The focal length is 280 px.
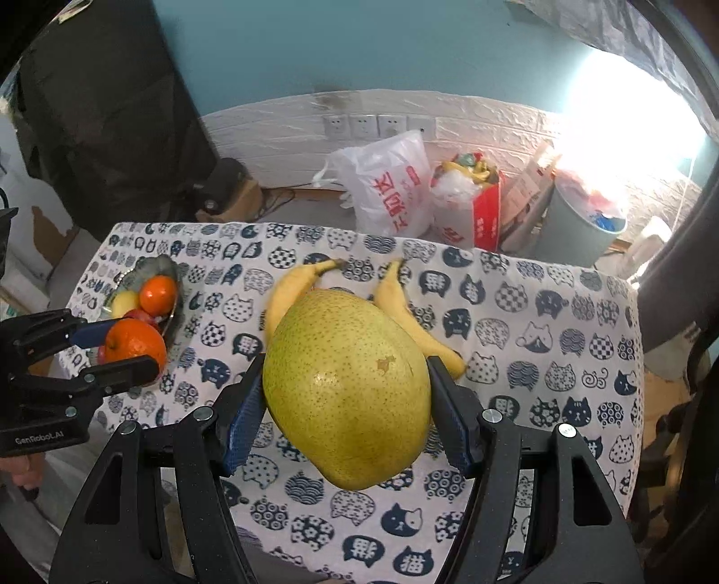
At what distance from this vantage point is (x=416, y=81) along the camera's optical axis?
1.806 ft

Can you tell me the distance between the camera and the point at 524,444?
0.060 m

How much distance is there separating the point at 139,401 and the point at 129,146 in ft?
2.512

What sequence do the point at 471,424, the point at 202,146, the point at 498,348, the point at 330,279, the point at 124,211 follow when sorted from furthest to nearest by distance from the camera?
the point at 202,146, the point at 124,211, the point at 330,279, the point at 498,348, the point at 471,424

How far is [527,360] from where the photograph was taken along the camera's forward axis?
262 millimetres

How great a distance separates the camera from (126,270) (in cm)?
47.6

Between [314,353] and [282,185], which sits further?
[282,185]

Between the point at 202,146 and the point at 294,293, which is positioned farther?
the point at 202,146

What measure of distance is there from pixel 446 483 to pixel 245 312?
1.001 ft

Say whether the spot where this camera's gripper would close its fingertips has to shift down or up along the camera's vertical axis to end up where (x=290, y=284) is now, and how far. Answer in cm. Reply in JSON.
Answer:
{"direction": "up", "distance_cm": 4.5}

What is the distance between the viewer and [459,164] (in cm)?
62.9

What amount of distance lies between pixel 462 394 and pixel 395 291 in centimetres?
22.5

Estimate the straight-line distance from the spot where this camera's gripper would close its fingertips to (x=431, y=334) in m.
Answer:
0.198

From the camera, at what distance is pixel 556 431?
0.192ft

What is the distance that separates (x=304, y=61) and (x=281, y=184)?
524mm

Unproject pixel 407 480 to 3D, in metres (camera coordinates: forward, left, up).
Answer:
(0.221, -0.059, -0.185)

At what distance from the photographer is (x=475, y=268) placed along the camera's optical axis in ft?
1.030

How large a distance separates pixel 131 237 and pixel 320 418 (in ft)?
2.258

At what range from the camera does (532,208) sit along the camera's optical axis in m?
0.608

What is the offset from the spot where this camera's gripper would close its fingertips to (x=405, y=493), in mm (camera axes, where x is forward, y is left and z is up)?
(83, -55, -160)

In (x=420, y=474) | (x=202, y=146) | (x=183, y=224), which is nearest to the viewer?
(x=420, y=474)

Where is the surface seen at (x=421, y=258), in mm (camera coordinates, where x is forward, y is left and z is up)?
(333, -91, 40)

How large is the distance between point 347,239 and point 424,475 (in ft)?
0.975

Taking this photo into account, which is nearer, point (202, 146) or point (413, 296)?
point (413, 296)

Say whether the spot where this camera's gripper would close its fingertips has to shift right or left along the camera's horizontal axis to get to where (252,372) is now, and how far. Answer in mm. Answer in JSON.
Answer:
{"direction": "left", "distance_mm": 37}

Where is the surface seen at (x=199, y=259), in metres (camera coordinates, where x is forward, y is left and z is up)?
(0.423, 0.253, 0.054)

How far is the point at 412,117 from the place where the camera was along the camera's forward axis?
2.120 feet
